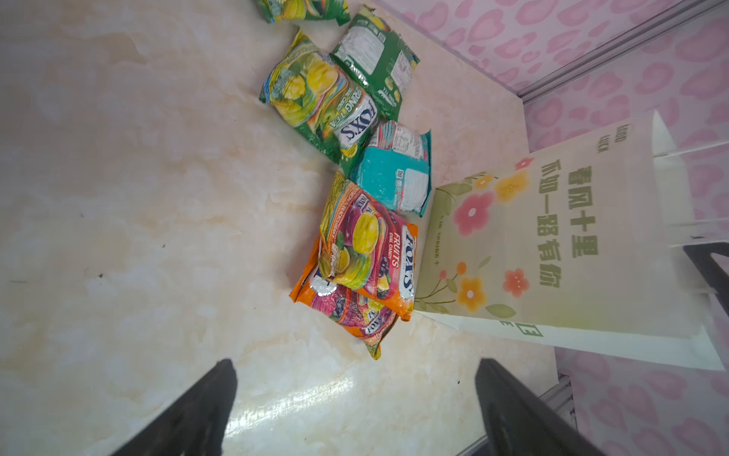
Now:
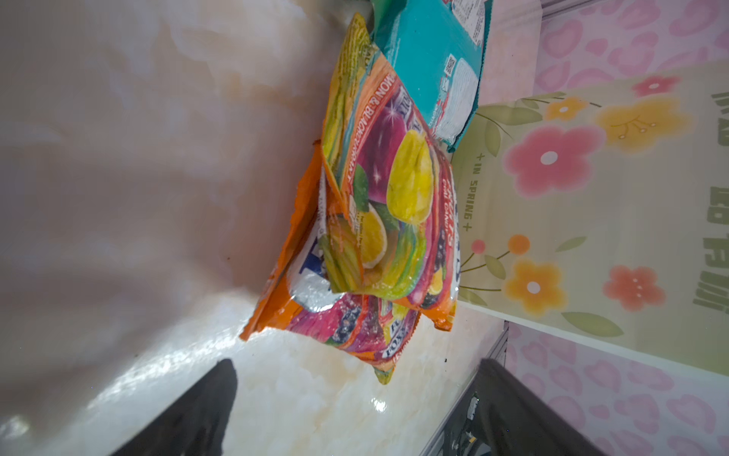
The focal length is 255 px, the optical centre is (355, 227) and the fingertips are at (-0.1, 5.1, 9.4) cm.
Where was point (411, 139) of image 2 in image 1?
[364, 216]
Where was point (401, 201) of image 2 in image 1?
[359, 244]
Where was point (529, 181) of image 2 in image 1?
[463, 227]
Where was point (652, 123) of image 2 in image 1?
[515, 185]
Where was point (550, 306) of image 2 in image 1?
[479, 304]
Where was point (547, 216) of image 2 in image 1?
[473, 247]
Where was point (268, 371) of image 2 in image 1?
[305, 334]
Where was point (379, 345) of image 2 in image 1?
[361, 324]
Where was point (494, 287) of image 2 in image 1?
[452, 299]
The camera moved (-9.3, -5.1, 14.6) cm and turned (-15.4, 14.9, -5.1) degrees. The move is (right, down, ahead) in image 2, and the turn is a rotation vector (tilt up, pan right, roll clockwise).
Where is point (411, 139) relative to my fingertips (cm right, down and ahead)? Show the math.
Match in image 1: (364, 216)
Lens distortion: small
Corrected for the turn = (364, 216) rotated by (15.4, -14.9, 5.1) degrees = (299, 141)
Shift in x = 299 - 411 = -112 px
Pixels from centre = 299 - 355 = -56 px
Depth = (focal length × move right - pixels from centre × move ahead) / shift = (255 × (-9.3) - (-56) × 14.6) / (-112) = (-2371.5 - (-817.6)) / (-112) = -1553.9 / (-112) = 13.9 cm
Right of the camera ≈ 3.0 cm
Down from the camera ≈ -4.5 cm
From the fingertips = (right, down, depth) - fingertips = (3.0, -4.5, 13.9) - (-0.1, 5.1, 9.4) = (3.1, -9.6, 4.5) cm
Would the fingertips close on that exact spot? no
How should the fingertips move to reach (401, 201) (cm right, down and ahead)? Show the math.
Match in image 1: (359, 244)
Lens distortion: small
Corrected for the turn = (359, 244) rotated by (15.4, -14.9, 5.1) degrees = (292, 171)
Shift in x = 292 - 401 = -109 px
Pixels from centre = 292 - 355 = -63 px
Depth = (focal length × move right - pixels from centre × move ahead) / shift = (255 × (-9.3) - (-63) × 14.6) / (-109) = (-2371.5 - (-919.8)) / (-109) = -1451.7 / (-109) = 13.3 cm
Right of the camera = (x - centre x) × depth / focal length = (401 - 355) × 13.3 / 255 = 2.4 cm
Down from the camera = (y - centre y) × depth / focal length = (201 - 227) × 13.3 / 255 = -1.4 cm
From the fingertips = (right, down, depth) - fingertips = (2.4, -1.4, 13.3) - (-0.1, 5.1, 9.4) = (2.5, -6.5, 3.9) cm
Would the fingertips close on that exact spot? no
